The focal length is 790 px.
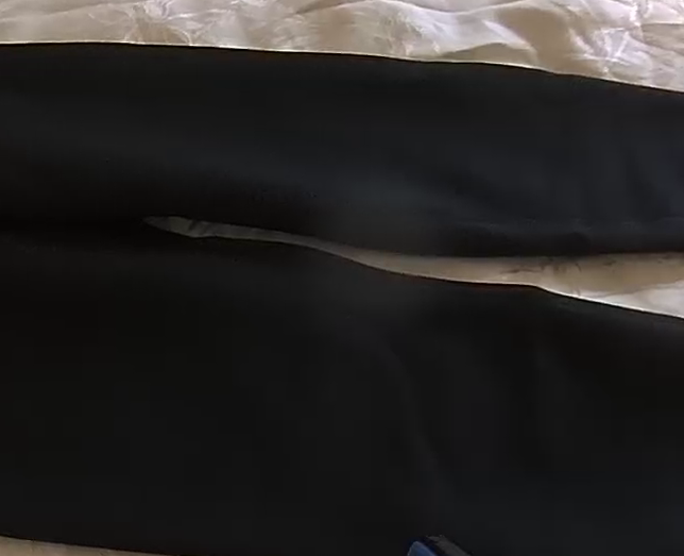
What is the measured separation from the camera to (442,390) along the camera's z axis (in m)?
0.349

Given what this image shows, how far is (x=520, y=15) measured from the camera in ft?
1.588

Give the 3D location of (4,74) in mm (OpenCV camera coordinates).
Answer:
(-193, -124, 425)

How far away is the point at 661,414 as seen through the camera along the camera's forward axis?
1.136ft

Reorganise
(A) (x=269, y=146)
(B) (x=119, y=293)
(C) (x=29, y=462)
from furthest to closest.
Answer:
(A) (x=269, y=146) > (B) (x=119, y=293) > (C) (x=29, y=462)

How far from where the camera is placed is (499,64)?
0.460 metres

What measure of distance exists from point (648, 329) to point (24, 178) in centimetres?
32.0

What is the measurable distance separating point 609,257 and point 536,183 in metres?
0.055

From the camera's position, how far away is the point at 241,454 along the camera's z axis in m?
0.329

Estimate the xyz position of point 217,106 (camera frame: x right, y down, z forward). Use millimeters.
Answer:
(-66, -94, 422)

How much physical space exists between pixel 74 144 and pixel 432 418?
230mm

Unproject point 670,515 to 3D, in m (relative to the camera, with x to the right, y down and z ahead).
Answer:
(0.152, 0.100, 0.324)

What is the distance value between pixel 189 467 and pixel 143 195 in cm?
14.1

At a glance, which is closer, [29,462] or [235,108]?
[29,462]

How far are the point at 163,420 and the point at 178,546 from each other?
0.187 feet

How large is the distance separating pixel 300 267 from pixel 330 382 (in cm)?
6.0

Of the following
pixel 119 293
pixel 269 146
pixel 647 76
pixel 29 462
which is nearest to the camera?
pixel 29 462

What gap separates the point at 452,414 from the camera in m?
0.344

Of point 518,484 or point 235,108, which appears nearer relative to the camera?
point 518,484

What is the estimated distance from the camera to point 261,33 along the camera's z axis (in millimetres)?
461

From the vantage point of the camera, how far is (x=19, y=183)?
1.247 ft

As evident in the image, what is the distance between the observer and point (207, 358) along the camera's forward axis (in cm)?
35.0

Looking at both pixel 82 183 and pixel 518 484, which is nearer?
pixel 518 484
